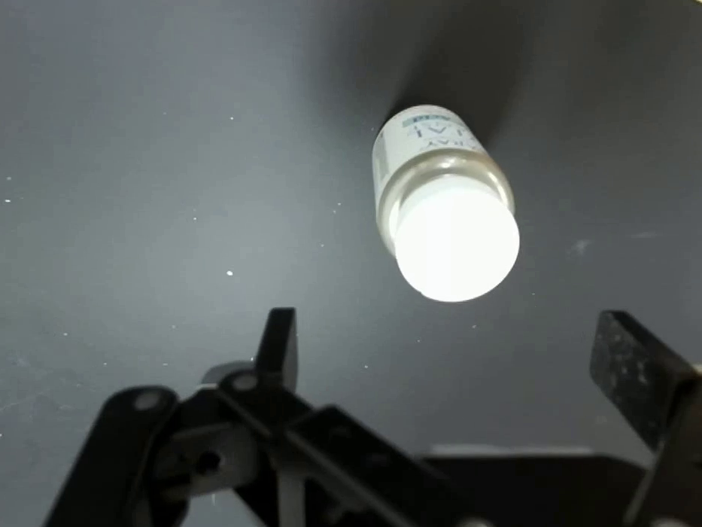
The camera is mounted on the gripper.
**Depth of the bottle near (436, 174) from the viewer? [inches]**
7.8 inches

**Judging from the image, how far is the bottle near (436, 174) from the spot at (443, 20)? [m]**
0.095 meters

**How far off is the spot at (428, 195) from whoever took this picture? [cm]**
18.4 centimeters

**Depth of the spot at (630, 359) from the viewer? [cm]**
14.0 centimeters

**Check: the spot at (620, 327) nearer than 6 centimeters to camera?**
no

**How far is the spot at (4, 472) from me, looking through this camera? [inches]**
15.2 inches

